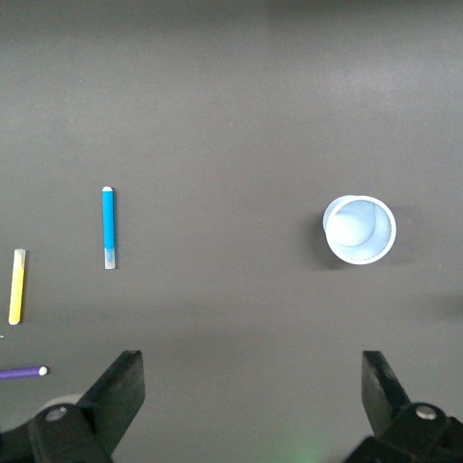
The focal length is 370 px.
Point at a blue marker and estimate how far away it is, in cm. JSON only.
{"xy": [107, 192], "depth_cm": 58.0}
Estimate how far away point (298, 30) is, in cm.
53.5
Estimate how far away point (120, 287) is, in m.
0.61
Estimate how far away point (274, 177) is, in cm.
57.2
